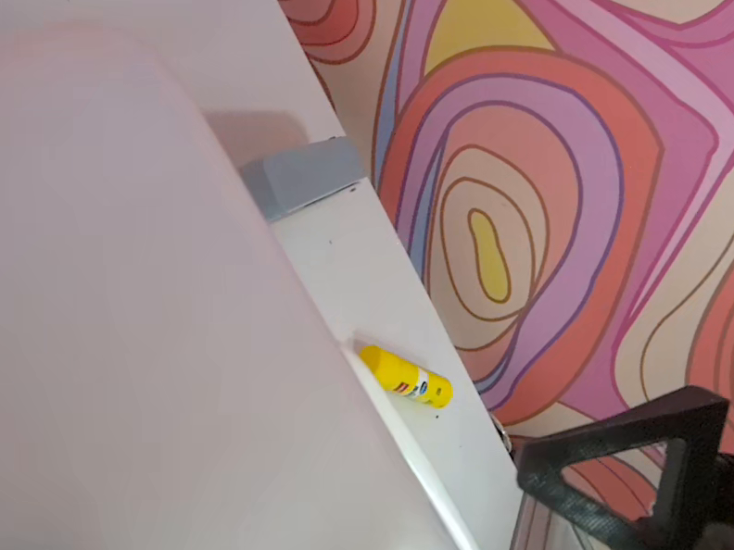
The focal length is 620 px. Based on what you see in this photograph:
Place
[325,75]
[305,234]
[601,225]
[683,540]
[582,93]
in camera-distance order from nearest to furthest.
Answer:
[683,540] < [305,234] < [582,93] < [601,225] < [325,75]

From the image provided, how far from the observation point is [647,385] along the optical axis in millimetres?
602

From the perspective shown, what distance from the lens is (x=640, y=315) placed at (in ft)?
1.886

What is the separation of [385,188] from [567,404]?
0.920 ft

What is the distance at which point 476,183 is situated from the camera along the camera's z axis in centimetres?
58.7

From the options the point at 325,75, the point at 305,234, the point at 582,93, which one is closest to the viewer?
the point at 305,234

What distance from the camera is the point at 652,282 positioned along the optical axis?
0.556m

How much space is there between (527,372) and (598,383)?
0.070 m

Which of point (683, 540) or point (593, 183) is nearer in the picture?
point (683, 540)

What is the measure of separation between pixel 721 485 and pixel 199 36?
390 mm

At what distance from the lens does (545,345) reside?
0.633m

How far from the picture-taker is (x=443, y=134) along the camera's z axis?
1.898 ft

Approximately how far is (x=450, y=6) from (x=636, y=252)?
261 millimetres

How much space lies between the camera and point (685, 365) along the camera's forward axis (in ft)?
1.897

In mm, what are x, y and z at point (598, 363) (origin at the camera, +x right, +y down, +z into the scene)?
(228, 79, 616)

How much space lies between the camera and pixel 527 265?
1.972ft

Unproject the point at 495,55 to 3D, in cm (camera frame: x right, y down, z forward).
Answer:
(11.3, -18.0, 52.6)

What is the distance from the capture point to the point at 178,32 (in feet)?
1.353

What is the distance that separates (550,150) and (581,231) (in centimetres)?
7.6

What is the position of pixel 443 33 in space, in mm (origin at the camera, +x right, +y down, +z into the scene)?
(69, -202, 537)

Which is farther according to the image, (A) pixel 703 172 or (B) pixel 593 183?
(B) pixel 593 183

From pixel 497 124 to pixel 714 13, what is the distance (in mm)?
185
